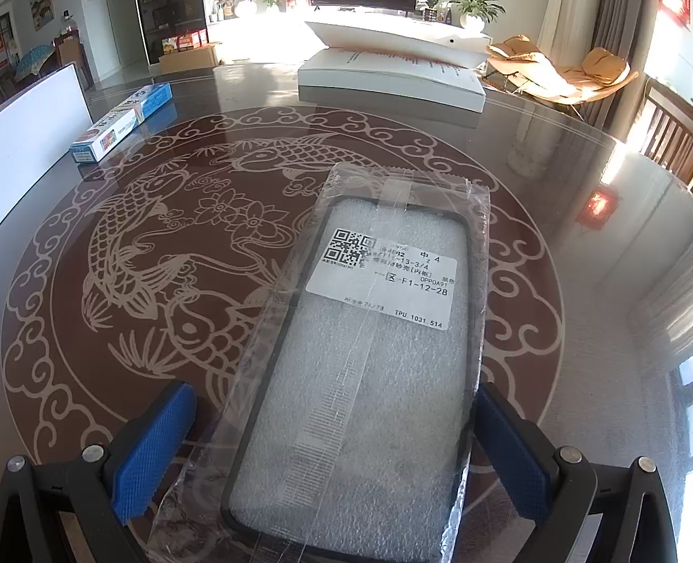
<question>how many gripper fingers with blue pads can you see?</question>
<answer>there are two gripper fingers with blue pads.</answer>
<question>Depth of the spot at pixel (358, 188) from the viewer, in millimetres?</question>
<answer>161 mm</answer>
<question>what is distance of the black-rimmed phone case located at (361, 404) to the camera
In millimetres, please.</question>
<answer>97 mm</answer>
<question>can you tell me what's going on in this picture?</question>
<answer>a gripper with blue pads is positioned around a plastic-wrapped phone case on a shiny dark table decorated with fish and swirls, with a bright living space behind it.</answer>
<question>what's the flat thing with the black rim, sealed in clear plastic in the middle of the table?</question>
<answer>it looks like a phone case in its clear packaging.</answer>
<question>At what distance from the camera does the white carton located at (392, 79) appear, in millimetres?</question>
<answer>284 mm</answer>
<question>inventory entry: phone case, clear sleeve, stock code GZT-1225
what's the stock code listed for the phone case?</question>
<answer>the stock code is GZT-1225.</answer>
